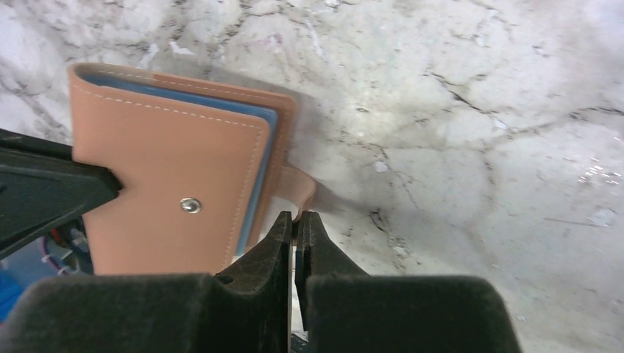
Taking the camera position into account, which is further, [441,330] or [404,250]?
[404,250]

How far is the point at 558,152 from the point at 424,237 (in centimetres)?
6.4

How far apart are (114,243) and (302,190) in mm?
93

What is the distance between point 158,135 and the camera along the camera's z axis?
0.121 metres

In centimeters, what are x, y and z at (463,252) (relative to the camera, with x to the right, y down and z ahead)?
(6.8, 3.4, 14.4)

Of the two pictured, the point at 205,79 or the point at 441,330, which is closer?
the point at 441,330

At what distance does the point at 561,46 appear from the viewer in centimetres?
10.1

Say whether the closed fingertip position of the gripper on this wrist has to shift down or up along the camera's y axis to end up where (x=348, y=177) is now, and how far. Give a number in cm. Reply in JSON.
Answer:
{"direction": "up", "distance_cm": 1.9}

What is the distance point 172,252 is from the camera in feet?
0.509

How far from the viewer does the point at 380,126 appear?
0.460ft

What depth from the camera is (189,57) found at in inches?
6.97

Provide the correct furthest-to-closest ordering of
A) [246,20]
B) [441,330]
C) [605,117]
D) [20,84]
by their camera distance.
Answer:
[20,84] → [246,20] → [605,117] → [441,330]

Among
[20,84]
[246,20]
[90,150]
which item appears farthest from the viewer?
[20,84]

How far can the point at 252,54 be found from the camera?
157 mm

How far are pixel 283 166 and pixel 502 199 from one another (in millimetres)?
103

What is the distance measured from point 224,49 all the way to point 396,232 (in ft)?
0.419

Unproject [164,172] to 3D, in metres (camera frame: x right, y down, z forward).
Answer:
(-0.062, -0.003, 0.131)

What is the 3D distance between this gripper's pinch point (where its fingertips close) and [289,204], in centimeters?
2.2

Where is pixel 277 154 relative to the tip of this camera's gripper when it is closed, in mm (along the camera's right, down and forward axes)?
(-11, -30, 2)

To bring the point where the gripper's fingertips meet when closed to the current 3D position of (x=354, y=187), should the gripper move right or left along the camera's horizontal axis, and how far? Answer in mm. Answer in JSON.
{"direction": "right", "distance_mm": 27}

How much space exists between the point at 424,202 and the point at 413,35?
7.0 cm

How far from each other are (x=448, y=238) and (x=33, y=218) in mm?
175

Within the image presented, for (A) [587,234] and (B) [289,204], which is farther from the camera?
(B) [289,204]

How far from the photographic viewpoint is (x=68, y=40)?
0.740ft

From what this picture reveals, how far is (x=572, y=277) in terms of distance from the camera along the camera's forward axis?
0.413 ft

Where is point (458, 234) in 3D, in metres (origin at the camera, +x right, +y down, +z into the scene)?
(0.064, 0.025, 0.142)

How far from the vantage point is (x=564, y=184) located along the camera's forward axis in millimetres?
115
